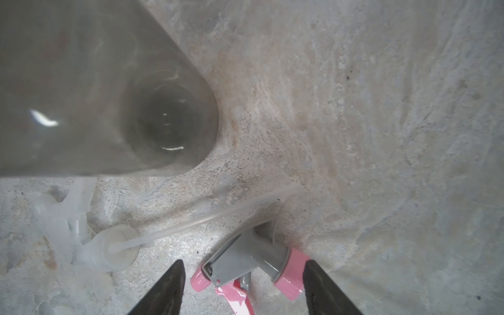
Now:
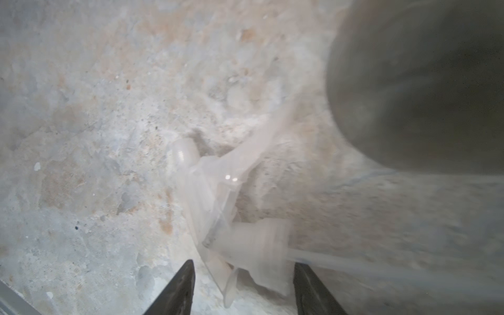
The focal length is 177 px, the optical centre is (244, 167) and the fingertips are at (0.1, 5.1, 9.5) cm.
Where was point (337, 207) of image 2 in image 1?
[155, 206]
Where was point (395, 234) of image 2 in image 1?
[187, 210]
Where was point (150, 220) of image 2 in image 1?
[36, 264]
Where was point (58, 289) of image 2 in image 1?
out of view
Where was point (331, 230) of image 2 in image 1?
[156, 221]
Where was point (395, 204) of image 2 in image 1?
[182, 194]
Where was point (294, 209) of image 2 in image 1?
[132, 216]
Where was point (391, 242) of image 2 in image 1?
[187, 215]
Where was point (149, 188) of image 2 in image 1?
[29, 240]
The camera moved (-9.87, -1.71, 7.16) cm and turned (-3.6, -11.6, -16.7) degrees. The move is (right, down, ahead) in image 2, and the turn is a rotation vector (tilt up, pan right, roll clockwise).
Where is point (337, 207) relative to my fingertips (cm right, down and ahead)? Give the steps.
Match in image 1: (155, 206)
Lens distortion: small
With the camera's turn undone = (155, 206) rotated by (3.6, 11.6, 16.7) degrees = (191, 172)
Parallax in x = 191 - 337 = -146 px
Pixels from centre = 191 - 244 = -53 px
Depth = (focal length · move right - pixels from centre · move ahead) / parallax = (177 · (-9.87) - (-53) · 7.16) / (-146) = (-1746.99 - (-379.48)) / (-146) = -1367.51 / (-146) = 9.4 cm
Right of the camera = (x - centre x) · depth / focal length = (337 - 244) · 9.4 / 177 = 4.9 cm
Down from the camera = (y - centre y) · depth / focal length = (207 - 167) · 9.4 / 177 = 2.1 cm
From the fingertips = (right, down, depth) - fingertips = (4.9, 2.1, 9.4) - (0.1, 5.1, 9.5) = (4.8, -3.0, -0.1) cm
If I closed now, would that point be between the fingertips? no
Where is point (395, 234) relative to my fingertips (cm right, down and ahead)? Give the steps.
Match in image 1: (187, 210)
Lens distortion: small
With the camera's turn undone = (187, 210) rotated by (3.6, 11.6, 16.7) degrees = (217, 185)
Parallax in x = 217 - 395 = -178 px
Pixels from centre = 217 - 244 = -27 px
Depth = (focal length · move right - pixels from centre · move ahead) / parallax = (177 · (-9.87) - (-27) · 7.16) / (-178) = (-1746.99 - (-193.32)) / (-178) = -1553.67 / (-178) = 8.7 cm
Right of the camera ≈ 7.5 cm
Down from the camera ≈ 3.1 cm
From the fingertips = (right, down, depth) - fingertips = (7.5, 3.1, 8.7) - (0.1, 5.1, 9.5) = (7.4, -2.0, -0.8) cm
If I closed now, would that point be between the fingertips? no
